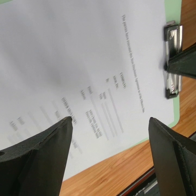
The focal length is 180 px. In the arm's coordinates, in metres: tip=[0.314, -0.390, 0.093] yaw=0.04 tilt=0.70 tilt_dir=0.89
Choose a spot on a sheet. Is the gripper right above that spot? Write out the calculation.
Sheet: pixel (36, 69)
Going straight down, the gripper lands at: (78, 94)
Gap right in the image ≈ -0.044 m
Gap up in the image ≈ 0.035 m
Image right, in the arm's axes = (cos(yaw), sin(yaw)) = (cos(0.04), sin(0.04)) = (0.999, 0.040)
Image up, in the arm's axes = (-sin(yaw), cos(yaw)) = (-0.040, 0.999)
Move = gap right * image right + gap up * image up = -0.044 * (0.999, 0.040) + 0.035 * (-0.040, 0.999) = (-0.045, 0.033) m
Goal = tip + move = (0.314, -0.390) + (-0.045, 0.033) = (0.269, -0.357) m
Distance to move = sqrt((-0.045)^2 + 0.033^2) = 0.056 m
Lined up (within 0.02 m)? 0.056 >= 0.02, so no
